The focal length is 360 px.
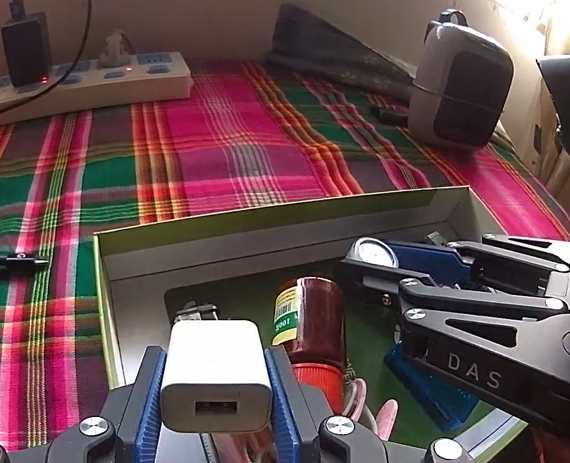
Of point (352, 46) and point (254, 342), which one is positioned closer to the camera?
point (254, 342)

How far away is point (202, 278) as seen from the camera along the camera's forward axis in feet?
0.578

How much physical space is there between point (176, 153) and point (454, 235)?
21.0 centimetres

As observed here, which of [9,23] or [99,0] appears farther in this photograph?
[99,0]

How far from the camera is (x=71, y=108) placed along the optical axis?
27.4 centimetres

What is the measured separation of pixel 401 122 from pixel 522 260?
0.261 meters

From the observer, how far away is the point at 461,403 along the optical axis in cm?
14.4

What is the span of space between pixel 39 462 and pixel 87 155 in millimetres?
226

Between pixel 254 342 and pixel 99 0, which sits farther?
pixel 99 0

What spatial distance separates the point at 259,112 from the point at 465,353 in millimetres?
281

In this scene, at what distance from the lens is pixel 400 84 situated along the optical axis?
16.67 inches

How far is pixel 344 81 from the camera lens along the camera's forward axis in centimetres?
42.1

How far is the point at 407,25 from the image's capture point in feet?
1.457

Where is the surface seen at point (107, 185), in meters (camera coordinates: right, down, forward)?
(-0.111, -0.031, 0.210)

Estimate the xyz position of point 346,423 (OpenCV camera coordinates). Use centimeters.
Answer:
(1.6, 4.5, 7.8)

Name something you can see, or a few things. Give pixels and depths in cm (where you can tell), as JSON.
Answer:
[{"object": "pink cable", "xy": [382, 420]}, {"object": "dark red bottle", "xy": [310, 328], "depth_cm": 13.6}, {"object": "open box", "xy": [272, 221], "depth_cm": 18.0}, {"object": "white charger", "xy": [214, 374], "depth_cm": 9.7}, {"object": "black adapter", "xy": [27, 49], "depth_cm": 23.4}, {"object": "white power strip", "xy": [64, 95], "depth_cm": 26.3}]

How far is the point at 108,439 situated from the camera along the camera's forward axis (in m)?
0.063

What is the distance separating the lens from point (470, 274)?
0.565ft
